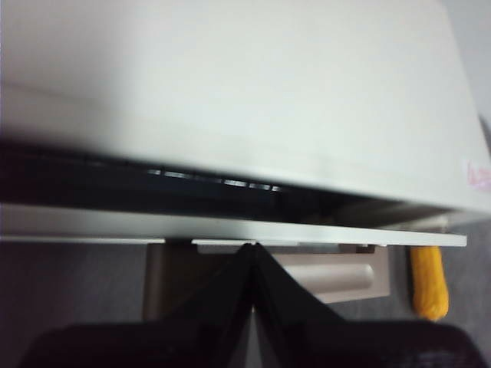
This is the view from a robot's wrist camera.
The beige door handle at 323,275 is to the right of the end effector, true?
Yes.
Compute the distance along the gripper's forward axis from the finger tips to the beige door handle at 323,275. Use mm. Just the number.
40
